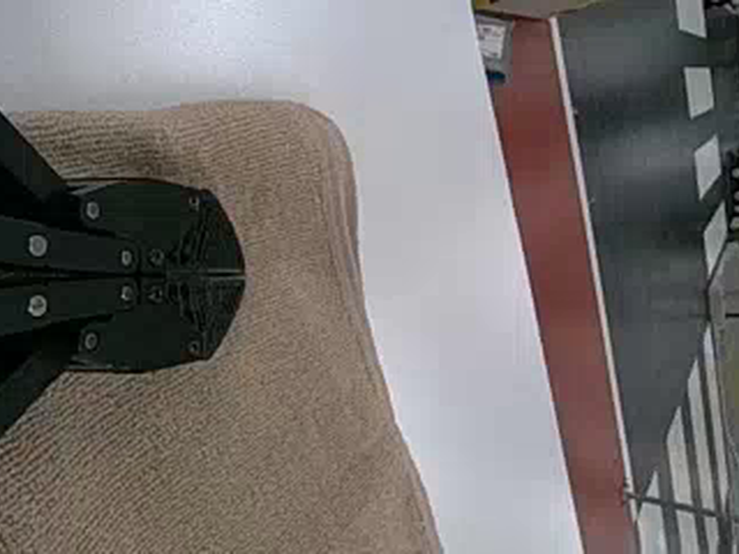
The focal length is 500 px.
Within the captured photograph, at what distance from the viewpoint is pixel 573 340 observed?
103.69 inches

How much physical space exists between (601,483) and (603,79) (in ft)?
8.27

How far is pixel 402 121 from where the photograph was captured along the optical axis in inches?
12.14

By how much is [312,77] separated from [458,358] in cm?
20.1

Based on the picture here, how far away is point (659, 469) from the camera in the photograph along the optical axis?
357.4 centimetres

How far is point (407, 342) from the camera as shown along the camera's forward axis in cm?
30.5

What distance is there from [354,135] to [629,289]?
3.49 m

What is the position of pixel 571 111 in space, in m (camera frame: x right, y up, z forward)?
(1.130, 0.924, 2.696)

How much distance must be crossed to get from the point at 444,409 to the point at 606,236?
3.00 meters

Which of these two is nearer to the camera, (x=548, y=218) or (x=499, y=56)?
(x=499, y=56)

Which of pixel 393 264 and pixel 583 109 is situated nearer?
pixel 393 264

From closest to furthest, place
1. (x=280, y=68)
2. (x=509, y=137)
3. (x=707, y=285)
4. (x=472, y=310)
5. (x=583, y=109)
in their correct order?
(x=280, y=68) → (x=472, y=310) → (x=509, y=137) → (x=583, y=109) → (x=707, y=285)

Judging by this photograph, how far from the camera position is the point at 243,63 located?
0.756 feet

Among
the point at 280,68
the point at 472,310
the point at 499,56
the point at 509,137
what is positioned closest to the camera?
the point at 280,68

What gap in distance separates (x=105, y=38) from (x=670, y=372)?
4.72m

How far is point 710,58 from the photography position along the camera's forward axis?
6.46 meters

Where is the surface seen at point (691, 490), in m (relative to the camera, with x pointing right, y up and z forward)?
(2.890, -1.922, 4.230)

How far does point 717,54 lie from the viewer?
6908mm

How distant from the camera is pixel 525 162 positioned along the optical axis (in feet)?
7.58

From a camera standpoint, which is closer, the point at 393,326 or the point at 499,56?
the point at 393,326

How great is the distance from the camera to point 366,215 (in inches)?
11.14

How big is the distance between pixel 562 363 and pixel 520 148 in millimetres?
1114

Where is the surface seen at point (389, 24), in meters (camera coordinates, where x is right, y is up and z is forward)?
(0.012, 0.154, 0.302)
